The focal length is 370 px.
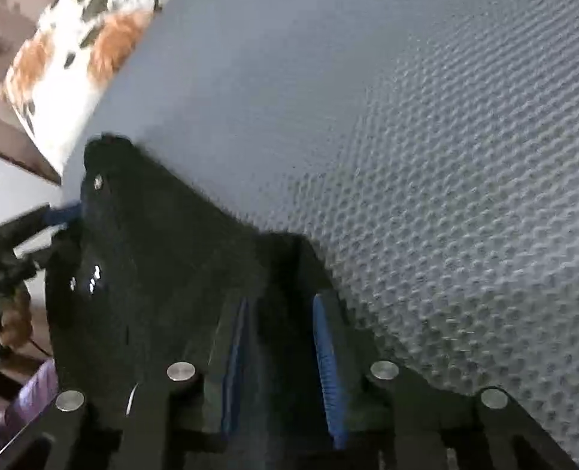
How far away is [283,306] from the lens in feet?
0.459

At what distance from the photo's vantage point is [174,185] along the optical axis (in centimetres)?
23.6

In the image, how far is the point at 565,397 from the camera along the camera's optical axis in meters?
0.078

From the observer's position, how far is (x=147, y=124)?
1.154 feet

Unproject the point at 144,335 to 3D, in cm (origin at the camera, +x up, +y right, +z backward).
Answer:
(-5.7, -7.9, -18.8)

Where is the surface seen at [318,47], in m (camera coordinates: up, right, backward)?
(0.115, 0.019, -0.206)

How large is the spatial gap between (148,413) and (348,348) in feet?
0.175

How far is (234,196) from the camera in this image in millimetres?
210

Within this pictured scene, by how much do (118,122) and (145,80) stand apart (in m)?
0.066

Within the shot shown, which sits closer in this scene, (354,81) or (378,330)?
(378,330)

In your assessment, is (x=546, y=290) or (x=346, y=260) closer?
(x=546, y=290)

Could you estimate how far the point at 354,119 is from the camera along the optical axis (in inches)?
6.64

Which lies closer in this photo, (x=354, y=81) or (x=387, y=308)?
(x=387, y=308)

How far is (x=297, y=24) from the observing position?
23.1cm

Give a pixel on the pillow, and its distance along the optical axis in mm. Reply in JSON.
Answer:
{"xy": [99, 27], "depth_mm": 554}

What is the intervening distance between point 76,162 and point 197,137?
39.7 centimetres

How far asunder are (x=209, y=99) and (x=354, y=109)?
0.151 m

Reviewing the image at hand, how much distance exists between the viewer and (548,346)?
88 millimetres
